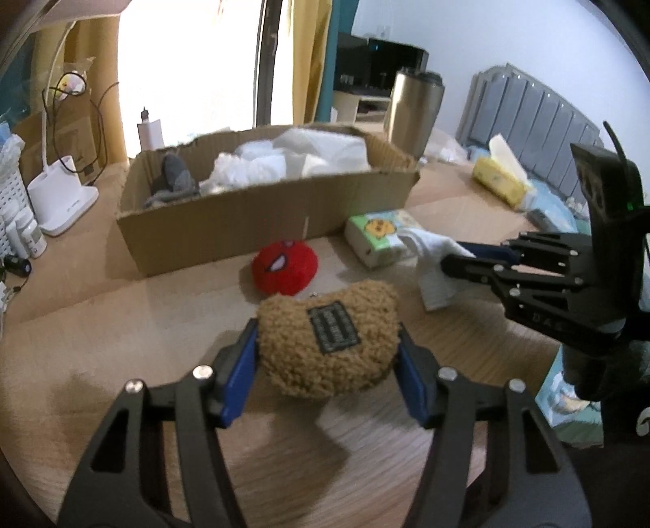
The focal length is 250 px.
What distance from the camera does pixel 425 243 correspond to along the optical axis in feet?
0.537

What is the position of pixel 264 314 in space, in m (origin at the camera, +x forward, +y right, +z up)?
(0.109, -0.027, -0.023)

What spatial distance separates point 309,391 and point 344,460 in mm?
59

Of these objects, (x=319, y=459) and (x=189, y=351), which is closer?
(x=319, y=459)

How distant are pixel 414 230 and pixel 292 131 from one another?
154mm

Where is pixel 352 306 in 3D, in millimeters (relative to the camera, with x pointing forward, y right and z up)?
(105, 13, -18)

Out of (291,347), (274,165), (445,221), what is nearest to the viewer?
(291,347)

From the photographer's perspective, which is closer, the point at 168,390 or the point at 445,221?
the point at 168,390

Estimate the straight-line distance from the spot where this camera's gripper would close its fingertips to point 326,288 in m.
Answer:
0.056

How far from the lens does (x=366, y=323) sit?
3.87 inches

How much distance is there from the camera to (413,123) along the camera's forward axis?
13.52 inches

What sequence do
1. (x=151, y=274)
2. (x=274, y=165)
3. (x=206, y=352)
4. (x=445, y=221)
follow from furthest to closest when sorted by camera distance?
(x=445, y=221)
(x=274, y=165)
(x=151, y=274)
(x=206, y=352)

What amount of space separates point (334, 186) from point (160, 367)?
6.85 inches

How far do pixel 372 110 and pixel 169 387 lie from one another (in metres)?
1.578

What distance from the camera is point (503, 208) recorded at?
331mm

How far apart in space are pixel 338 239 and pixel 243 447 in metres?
0.181

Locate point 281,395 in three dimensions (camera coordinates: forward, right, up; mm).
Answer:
(127, -24, -76)

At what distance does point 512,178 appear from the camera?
0.313 meters

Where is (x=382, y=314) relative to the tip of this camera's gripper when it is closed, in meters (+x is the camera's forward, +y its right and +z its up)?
(-0.029, 0.025, 0.013)

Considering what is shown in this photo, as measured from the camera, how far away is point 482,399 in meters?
0.062

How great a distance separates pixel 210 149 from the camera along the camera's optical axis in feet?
0.727

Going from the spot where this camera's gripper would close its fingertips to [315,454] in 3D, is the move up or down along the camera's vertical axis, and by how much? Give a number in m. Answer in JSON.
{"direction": "down", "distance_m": 0.068}

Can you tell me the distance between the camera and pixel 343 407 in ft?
0.413

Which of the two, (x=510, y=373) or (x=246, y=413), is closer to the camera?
(x=246, y=413)

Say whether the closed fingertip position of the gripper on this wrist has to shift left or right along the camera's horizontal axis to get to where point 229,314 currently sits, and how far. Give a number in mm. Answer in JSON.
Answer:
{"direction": "left", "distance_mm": 64}

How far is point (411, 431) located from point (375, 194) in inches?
7.12

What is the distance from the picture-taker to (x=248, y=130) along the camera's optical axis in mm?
230
